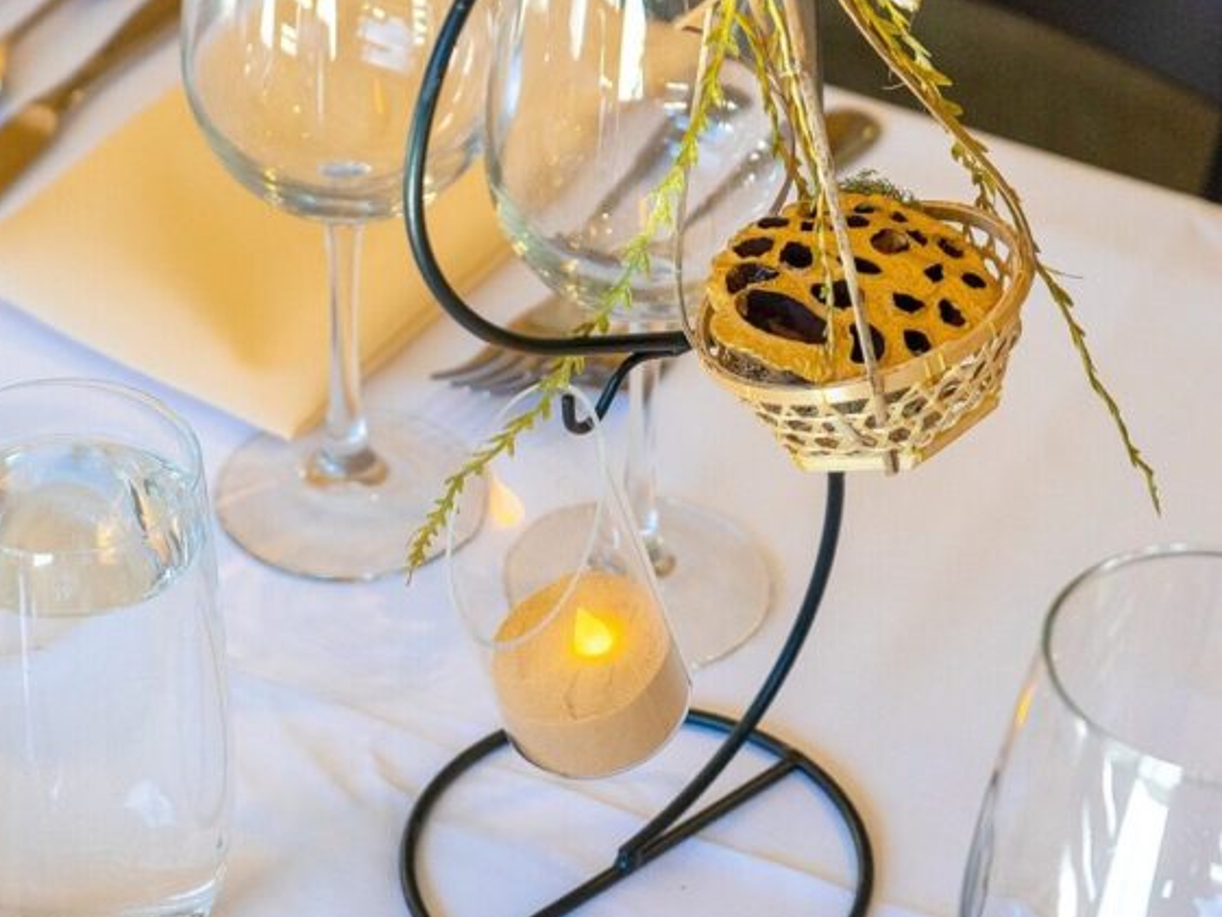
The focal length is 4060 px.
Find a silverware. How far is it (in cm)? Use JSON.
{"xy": [569, 314], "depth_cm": 105.4}
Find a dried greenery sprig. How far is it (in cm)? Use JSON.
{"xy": [761, 14], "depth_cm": 79.6}
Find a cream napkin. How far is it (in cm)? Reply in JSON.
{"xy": [218, 236], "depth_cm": 106.7}
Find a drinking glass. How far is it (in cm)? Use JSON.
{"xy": [338, 72], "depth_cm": 94.7}
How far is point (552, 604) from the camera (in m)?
0.844
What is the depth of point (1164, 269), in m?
1.075
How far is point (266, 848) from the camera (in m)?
0.900
